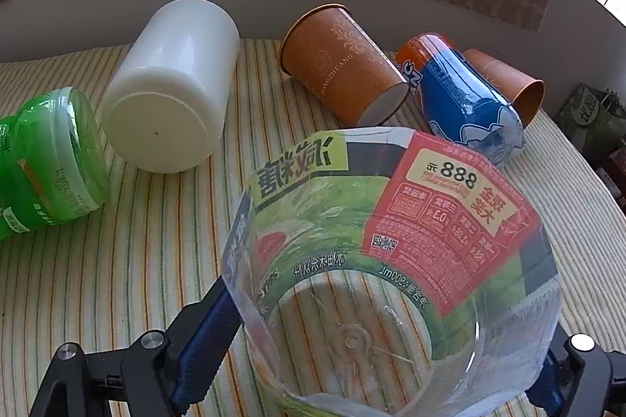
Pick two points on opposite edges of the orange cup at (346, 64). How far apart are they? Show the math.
Physical span: about 5.6 cm
Endpoints: (313, 93), (373, 42)
Span in the image = sqrt((373 - 313)^2 + (93 - 42)^2) = 79 px
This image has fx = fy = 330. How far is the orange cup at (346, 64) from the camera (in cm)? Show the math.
Distance from the camera = focal length * physical span / span in the image = 330 * 5.6 / 79 = 23.4 cm
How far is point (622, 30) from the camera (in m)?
0.531
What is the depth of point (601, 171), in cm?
58.5
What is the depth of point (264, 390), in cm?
11.9
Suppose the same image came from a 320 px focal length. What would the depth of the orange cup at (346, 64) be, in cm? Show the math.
Distance from the camera = focal length * physical span / span in the image = 320 * 5.6 / 79 = 22.7 cm
